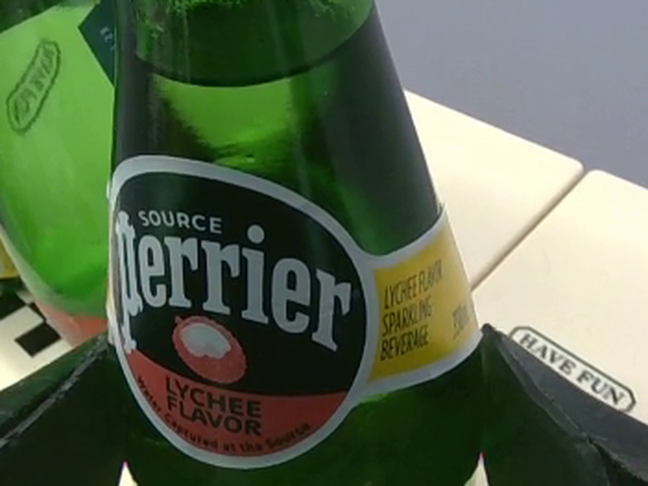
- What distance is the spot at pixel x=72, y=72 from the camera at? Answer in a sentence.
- The camera is 166 mm from the spot at pixel x=72, y=72.
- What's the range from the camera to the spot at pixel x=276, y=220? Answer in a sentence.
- Its depth is about 84 mm.
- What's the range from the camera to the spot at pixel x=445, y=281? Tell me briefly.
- Around 106 mm.
